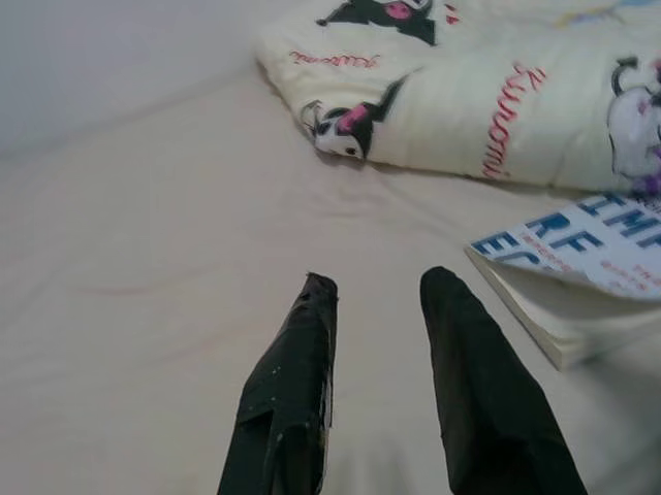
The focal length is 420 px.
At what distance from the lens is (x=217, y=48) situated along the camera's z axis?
2.652ft

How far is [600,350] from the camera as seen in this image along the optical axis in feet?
1.070

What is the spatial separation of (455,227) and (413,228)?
1.72 inches

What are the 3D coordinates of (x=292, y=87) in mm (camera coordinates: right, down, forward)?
(-60, -242, 633)

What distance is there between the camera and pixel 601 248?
368 mm

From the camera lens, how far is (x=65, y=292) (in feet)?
1.577

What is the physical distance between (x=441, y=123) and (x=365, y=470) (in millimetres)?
344

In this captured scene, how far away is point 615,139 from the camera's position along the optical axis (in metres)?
0.378

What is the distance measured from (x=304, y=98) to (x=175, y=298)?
329mm

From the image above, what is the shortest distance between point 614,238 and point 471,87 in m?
0.204

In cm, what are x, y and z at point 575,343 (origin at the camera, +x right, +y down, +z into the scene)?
(18.9, 7.5, 32.6)

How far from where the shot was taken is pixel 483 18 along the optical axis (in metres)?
0.687

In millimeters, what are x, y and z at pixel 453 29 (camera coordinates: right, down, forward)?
(196, -353, 675)

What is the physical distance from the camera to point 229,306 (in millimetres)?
422

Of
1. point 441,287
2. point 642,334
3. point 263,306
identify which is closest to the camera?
point 441,287

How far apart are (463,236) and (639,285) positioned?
15.3 cm

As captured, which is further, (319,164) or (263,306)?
(319,164)

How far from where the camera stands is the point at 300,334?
0.249ft

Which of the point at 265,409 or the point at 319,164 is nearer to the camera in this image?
the point at 265,409

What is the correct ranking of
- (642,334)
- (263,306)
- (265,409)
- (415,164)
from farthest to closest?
(415,164) > (263,306) > (642,334) > (265,409)

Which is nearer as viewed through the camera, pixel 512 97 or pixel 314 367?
pixel 314 367

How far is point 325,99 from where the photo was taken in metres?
0.563

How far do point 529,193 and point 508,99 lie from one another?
3.99 inches
